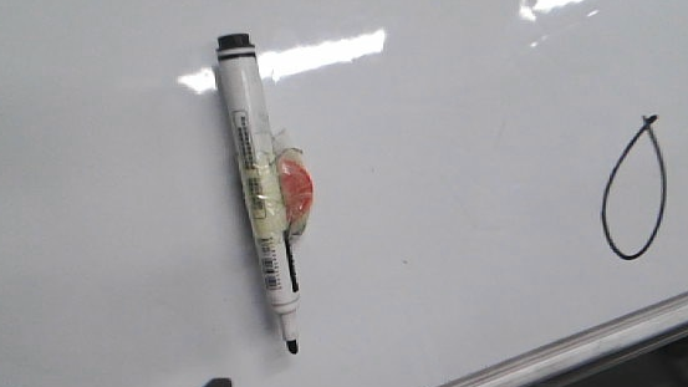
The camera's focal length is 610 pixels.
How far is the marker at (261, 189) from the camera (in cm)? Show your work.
Actual size ~ 13.5 cm
Opposite edges: (230, 35), (294, 352)
Size in pixels = sqrt((294 - 230)**2 + (352 - 35)**2) = 323 px
Distance from the camera = focal length * actual size / size in pixels = 610 * 13.5 / 323 = 25.5 cm
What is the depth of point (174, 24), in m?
0.25
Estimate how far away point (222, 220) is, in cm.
27.1
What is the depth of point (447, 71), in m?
0.29
